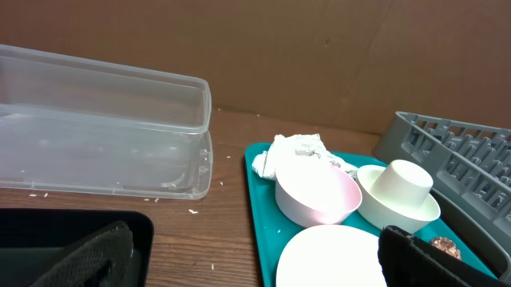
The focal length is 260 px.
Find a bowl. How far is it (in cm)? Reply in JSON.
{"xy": [318, 194], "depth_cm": 37.5}
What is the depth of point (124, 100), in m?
0.434
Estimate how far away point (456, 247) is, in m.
0.361
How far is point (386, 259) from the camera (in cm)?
9.1
